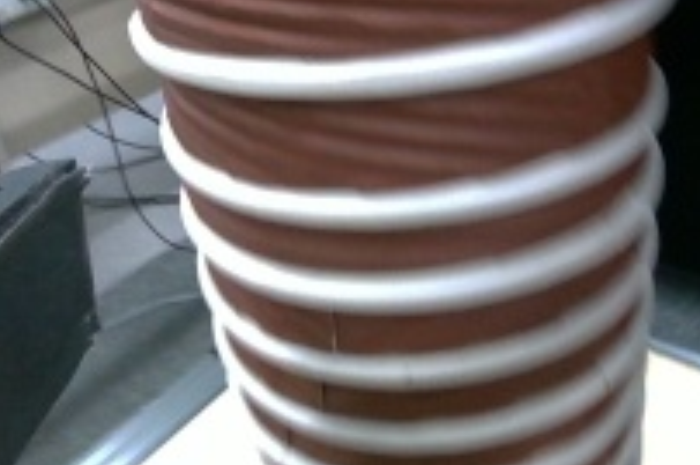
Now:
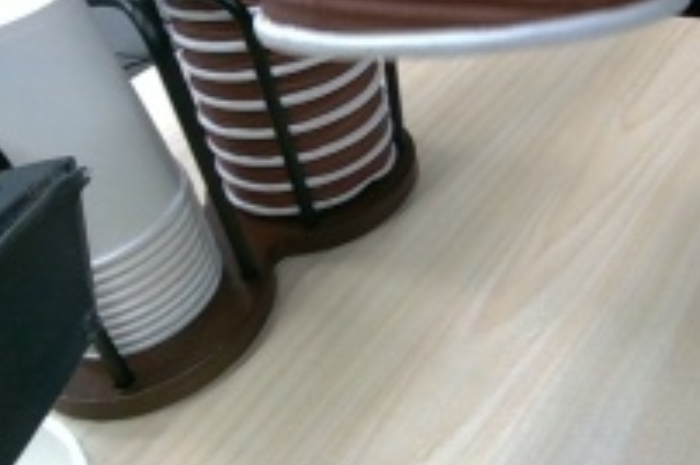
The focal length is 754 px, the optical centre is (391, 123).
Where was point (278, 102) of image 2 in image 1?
out of view
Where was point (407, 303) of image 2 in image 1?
out of view
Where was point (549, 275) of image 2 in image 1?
out of view
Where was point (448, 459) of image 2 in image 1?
out of view
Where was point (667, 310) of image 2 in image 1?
out of view
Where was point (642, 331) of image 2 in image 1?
out of view
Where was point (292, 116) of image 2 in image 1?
out of view
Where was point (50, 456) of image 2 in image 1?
out of view
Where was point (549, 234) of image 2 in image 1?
out of view
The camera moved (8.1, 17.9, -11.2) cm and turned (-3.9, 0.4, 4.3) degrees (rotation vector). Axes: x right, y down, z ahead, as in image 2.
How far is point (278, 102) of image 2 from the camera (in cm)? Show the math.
In image 1: out of view, so can't triangulate
Depth by eye ≈ 30.2 cm
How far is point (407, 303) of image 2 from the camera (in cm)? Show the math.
In image 1: out of view, so can't triangulate
Depth by eye ≈ 30.2 cm
